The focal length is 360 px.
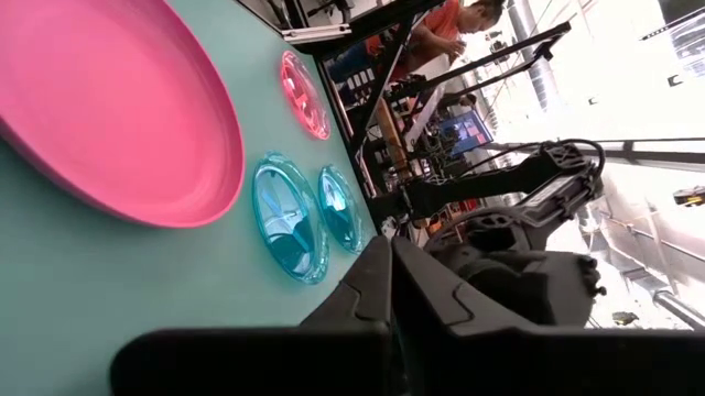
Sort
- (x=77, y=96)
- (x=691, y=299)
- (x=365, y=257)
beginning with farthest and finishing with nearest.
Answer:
(x=691, y=299), (x=77, y=96), (x=365, y=257)

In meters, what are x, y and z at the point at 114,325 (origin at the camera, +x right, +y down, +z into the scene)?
(-0.126, 0.069, 0.189)

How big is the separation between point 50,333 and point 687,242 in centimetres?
479.3

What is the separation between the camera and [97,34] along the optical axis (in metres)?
0.24

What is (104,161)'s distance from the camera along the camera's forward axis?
0.21m

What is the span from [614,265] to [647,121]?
2.02 metres

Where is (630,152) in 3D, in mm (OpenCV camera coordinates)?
(2477, -386, 3121)

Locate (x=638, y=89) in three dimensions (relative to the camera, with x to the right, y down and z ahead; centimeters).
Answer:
(247.0, -91.2, 302.8)

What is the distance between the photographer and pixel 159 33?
296 mm

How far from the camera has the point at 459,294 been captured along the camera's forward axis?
68mm

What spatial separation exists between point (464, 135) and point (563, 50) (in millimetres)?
1979

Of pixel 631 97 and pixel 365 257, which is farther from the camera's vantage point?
pixel 631 97

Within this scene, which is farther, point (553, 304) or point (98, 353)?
point (553, 304)

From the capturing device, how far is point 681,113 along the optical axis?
2.73 m

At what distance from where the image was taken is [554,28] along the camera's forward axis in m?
1.95

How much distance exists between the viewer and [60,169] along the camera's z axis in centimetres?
17.2

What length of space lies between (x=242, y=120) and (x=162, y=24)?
0.12m

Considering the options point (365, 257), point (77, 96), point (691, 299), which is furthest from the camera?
point (691, 299)

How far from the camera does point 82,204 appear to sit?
19.6 cm

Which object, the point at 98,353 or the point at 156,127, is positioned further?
the point at 156,127

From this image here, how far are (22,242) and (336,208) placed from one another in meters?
0.43

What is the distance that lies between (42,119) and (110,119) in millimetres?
42

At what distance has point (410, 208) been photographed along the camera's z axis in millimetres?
753
